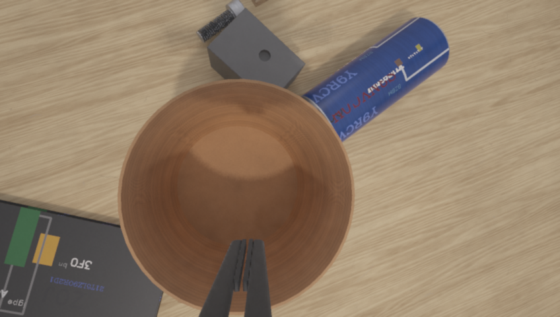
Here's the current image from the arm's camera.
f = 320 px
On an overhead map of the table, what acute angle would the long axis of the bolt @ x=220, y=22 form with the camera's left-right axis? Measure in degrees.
39

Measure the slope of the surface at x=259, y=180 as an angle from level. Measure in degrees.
0

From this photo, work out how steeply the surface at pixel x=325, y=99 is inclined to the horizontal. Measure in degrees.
26

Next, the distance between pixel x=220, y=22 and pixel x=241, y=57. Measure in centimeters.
6

